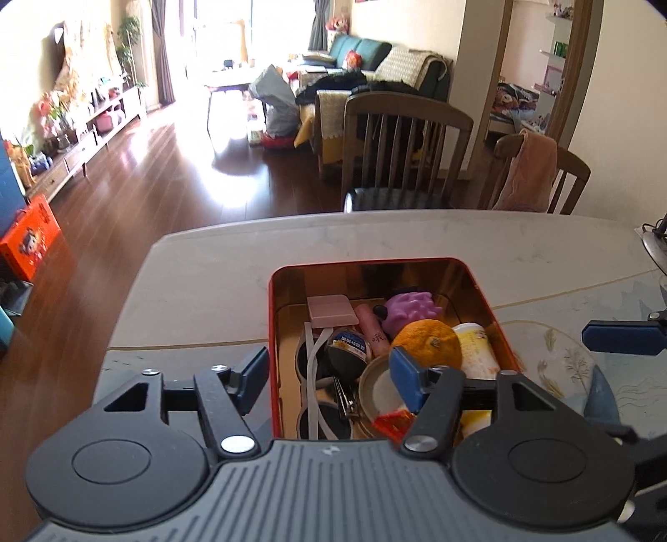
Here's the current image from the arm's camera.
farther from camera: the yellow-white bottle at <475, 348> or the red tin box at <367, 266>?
That's the red tin box.
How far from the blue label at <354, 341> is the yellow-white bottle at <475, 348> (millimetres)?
Looks like 100 millimetres.
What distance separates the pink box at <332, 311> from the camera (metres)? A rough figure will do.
I'd say 0.27 metres.
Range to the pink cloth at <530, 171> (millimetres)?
Roughly 799 millimetres from the viewpoint.
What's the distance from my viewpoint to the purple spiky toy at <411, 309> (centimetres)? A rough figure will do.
The camera is 25 centimetres from the purple spiky toy at <411, 309>.
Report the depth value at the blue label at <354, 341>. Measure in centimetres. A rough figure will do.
The depth is 25 centimetres.
